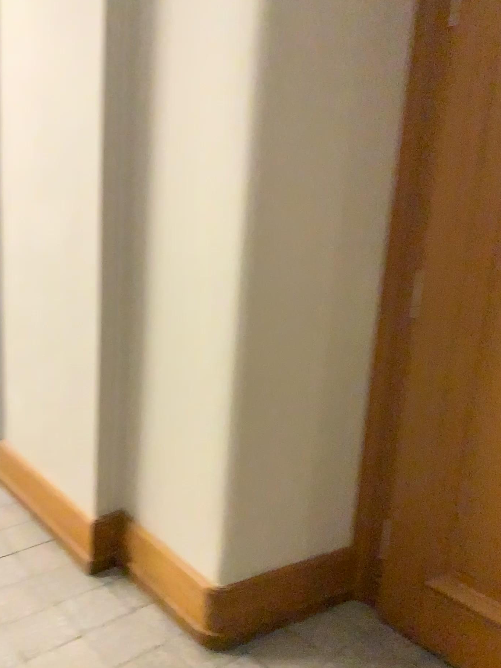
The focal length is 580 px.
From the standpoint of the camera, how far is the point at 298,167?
1823mm

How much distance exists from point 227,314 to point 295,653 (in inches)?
46.8

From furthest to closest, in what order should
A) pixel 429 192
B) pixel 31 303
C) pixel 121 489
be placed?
pixel 31 303
pixel 121 489
pixel 429 192

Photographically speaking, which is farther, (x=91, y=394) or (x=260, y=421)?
(x=91, y=394)

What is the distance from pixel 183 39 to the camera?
1808mm

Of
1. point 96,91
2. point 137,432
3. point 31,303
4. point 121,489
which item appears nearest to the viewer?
point 96,91

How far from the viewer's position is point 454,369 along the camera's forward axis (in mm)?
1839

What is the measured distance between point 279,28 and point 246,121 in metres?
0.29

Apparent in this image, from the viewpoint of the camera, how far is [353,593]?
2247 mm

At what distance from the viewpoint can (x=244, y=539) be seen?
79.5 inches

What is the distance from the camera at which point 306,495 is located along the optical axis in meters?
2.14

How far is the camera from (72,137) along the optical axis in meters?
2.11

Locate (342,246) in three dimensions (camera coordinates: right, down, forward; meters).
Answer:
(0.31, -0.30, 1.98)

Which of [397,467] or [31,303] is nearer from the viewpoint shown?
[397,467]

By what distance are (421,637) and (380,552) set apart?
301 millimetres

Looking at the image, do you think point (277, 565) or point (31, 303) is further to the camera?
point (31, 303)

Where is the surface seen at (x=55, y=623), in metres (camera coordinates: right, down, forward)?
(-0.68, 1.01, 2.03)

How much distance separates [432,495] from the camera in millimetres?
1941

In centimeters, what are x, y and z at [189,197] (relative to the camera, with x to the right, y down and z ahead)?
(-20, -44, 185)

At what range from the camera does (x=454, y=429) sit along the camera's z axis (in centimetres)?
186

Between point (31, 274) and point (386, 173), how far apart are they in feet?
5.02

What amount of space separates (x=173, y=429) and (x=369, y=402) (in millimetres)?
727

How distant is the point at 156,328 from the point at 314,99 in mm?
922
